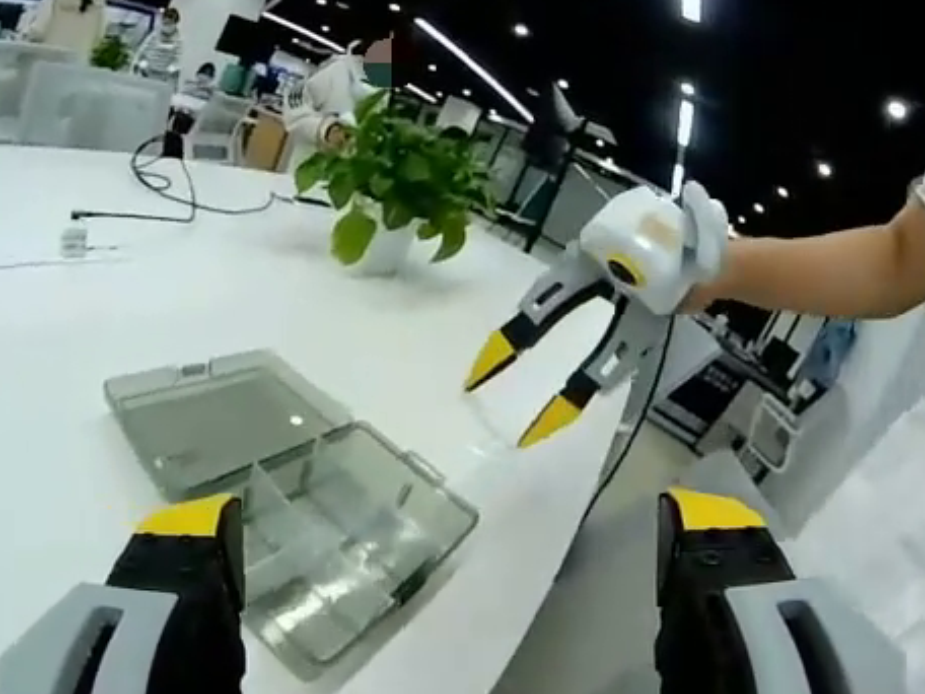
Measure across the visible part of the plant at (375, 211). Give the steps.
True size ≈ 27.6 cm
Endpoints: (334, 255), (447, 138)
Apparent size = √((447 - 334)² + (255 - 138)²) = 163 px
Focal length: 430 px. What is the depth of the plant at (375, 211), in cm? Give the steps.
Distance from the camera = focal length · true size / apparent size = 430 · 27.6 / 163 = 72.8 cm
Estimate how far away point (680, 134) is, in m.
4.111
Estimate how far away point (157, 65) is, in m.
2.581
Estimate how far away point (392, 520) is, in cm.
29.2
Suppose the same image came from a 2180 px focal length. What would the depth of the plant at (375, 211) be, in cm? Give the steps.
Distance from the camera = focal length · true size / apparent size = 2180 · 27.6 / 163 = 369.1 cm
